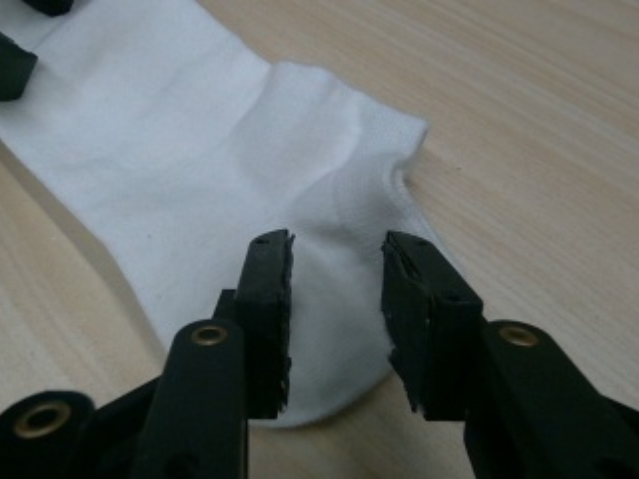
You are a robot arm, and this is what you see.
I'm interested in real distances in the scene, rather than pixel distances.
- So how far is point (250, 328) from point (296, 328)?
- approx 27 mm
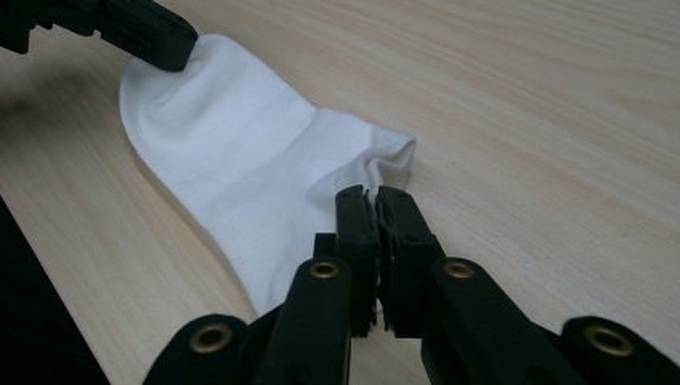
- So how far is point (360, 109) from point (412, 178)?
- approx 51 mm
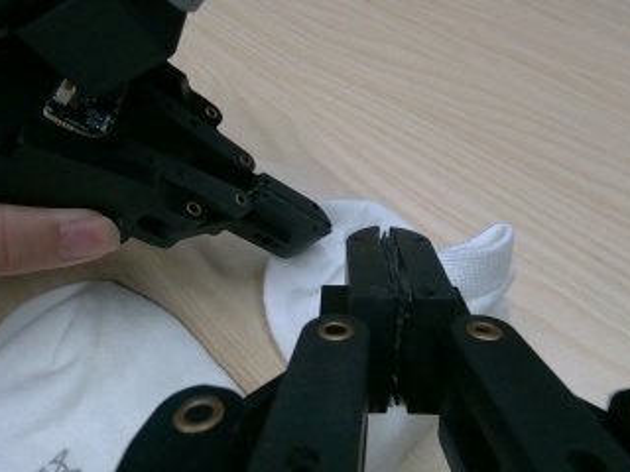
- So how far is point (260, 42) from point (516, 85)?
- approx 177 mm
